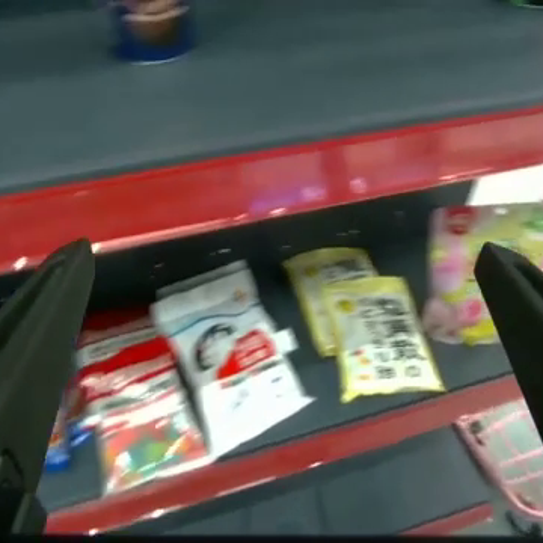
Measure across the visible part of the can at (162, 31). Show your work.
Actual size ~ 5.7 cm
Endpoints: (116, 31), (192, 31)
Apparent size = 192 - 116 = 76 px
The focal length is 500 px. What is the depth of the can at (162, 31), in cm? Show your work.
Distance = focal length * actual size / apparent size = 500 * 5.7 / 76 = 37.5 cm
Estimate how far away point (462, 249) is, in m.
0.608
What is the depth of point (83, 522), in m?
0.555
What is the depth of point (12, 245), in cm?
27.5
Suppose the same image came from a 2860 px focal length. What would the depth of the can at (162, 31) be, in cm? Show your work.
Distance = focal length * actual size / apparent size = 2860 * 5.7 / 76 = 214.5 cm
